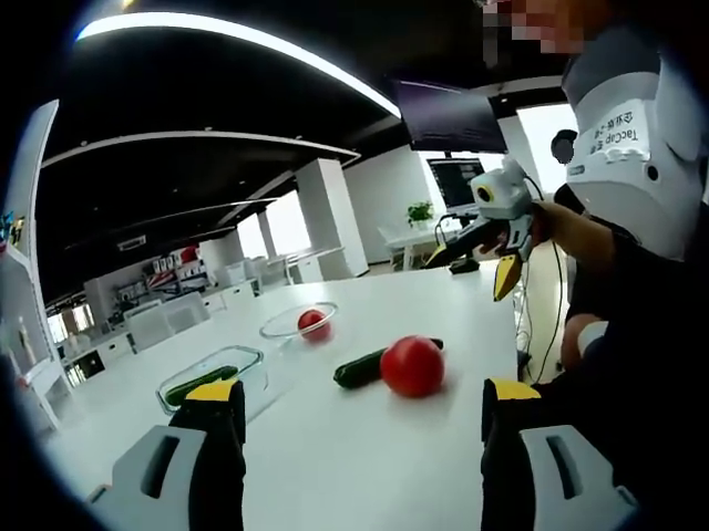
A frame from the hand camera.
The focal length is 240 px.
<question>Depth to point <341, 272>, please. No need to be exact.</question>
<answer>4.4 m</answer>
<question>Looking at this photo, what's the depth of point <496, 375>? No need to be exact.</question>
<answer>0.2 m</answer>
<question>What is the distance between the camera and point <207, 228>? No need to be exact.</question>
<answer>5.3 m</answer>
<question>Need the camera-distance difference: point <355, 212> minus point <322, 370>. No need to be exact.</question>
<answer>5.0 m</answer>
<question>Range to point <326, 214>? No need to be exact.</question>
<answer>4.3 m</answer>
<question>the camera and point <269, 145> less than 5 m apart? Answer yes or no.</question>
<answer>yes</answer>
